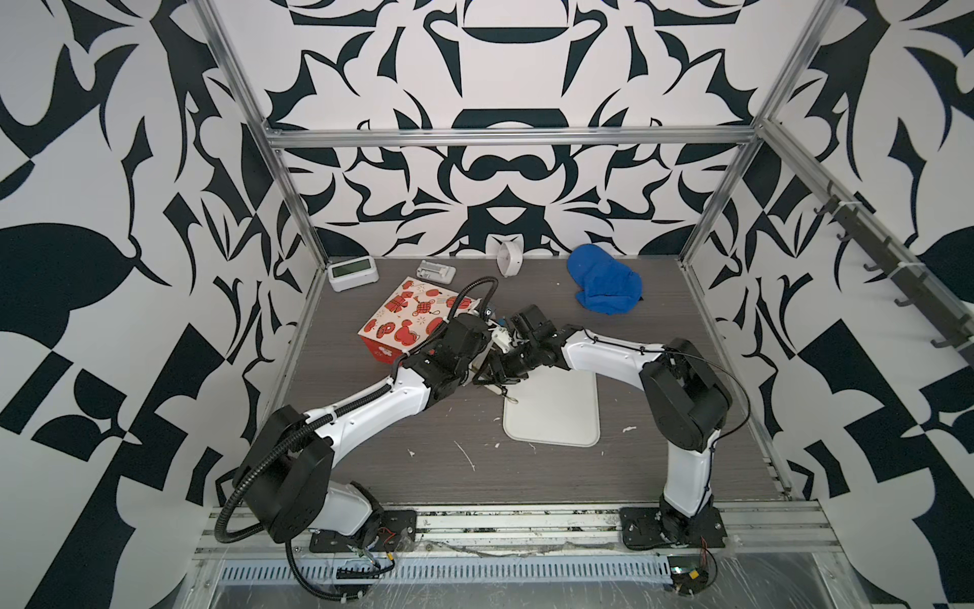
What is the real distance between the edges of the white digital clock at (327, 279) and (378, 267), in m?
0.149
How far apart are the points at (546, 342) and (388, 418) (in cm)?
31.8
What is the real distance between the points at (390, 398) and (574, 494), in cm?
49.3
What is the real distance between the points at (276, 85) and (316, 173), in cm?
22.5
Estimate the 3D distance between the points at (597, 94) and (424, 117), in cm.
41.2
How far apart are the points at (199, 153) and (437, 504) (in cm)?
84.5
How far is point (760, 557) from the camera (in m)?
0.722
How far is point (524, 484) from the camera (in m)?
0.812
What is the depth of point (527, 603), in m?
0.681
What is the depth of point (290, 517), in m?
0.434
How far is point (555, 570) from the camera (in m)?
0.713
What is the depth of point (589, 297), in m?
1.071
